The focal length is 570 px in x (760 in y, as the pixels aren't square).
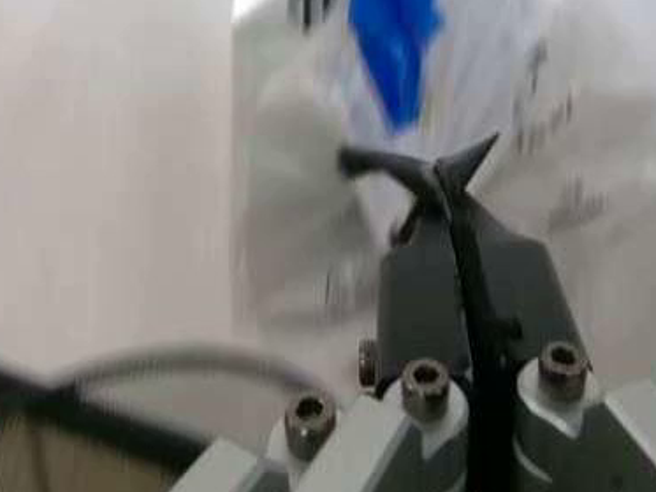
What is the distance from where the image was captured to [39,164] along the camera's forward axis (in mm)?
762

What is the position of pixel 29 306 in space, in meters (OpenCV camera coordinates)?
(-0.403, 0.061, 0.825)

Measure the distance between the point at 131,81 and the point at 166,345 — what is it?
0.783 feet

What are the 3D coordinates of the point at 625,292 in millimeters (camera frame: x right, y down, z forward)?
(260, 31, 475)

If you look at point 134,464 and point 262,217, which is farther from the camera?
point 134,464

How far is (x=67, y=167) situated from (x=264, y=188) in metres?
0.339

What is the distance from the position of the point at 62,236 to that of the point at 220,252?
0.243m

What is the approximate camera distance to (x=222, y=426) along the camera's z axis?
712 millimetres

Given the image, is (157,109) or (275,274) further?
(157,109)

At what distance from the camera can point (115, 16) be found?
0.663 meters

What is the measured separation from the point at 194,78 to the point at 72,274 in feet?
0.928

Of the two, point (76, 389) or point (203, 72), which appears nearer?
point (203, 72)

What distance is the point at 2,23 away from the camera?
0.742 metres

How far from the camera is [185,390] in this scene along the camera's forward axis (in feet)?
2.385

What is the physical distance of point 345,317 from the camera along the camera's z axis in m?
0.555

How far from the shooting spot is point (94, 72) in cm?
69.4

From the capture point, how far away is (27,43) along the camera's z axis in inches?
28.78

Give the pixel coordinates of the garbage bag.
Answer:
[398,9]
